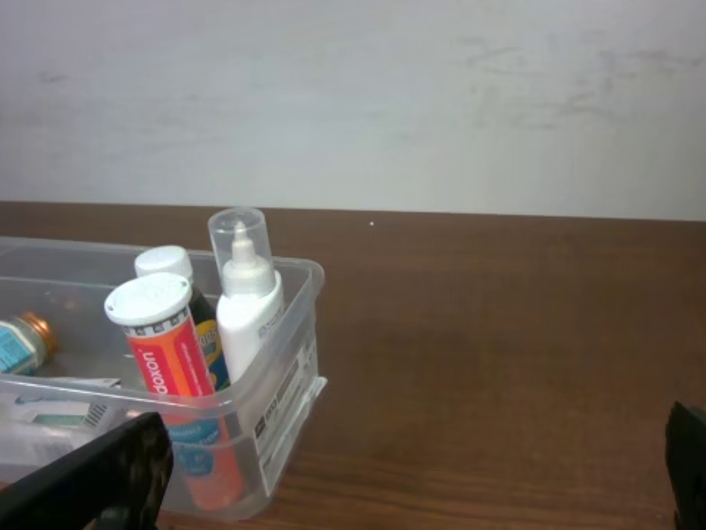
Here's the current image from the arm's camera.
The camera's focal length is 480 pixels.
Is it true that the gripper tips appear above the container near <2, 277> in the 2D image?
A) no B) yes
A)
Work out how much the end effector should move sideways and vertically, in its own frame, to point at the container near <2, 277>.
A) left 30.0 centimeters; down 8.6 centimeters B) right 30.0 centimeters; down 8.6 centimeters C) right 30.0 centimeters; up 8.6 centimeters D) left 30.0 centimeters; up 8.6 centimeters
A)
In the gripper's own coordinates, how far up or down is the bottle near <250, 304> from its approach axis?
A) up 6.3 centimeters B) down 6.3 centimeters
B)
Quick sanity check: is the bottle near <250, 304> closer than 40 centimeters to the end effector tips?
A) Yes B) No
A)
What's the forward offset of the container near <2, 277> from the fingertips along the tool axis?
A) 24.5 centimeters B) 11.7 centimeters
A)
